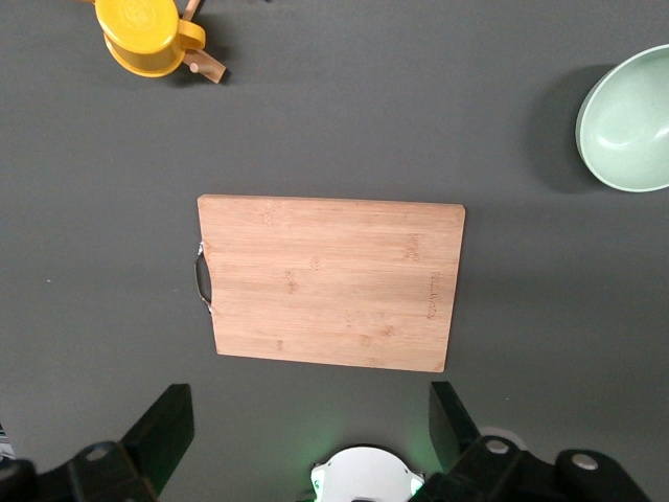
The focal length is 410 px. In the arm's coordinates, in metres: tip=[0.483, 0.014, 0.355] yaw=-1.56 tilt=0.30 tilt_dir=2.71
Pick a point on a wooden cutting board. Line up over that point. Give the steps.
Wooden cutting board: at (328, 281)
Going straight down, the gripper lands at: (366, 205)
Error right in the image: about -0.049 m
Error up in the image: about -0.102 m
Image right, in the arm's axes = (cos(yaw), sin(yaw)) = (cos(-1.56), sin(-1.56)) = (0.011, -1.000)
Image up, in the arm's axes = (-sin(yaw), cos(yaw)) = (1.000, 0.011)
Move = error right * image right + error up * image up = -0.049 * (0.011, -1.000) + (-0.102) * (1.000, 0.011) = (-0.103, 0.048) m
Goal = tip + move = (0.483, 0.014) + (-0.103, 0.048) = (0.380, 0.062) m
Length of the move = sqrt((-0.103)^2 + 0.048^2) = 0.114 m
Lined up to begin with (within 0.02 m)? 0.114 >= 0.02, so no
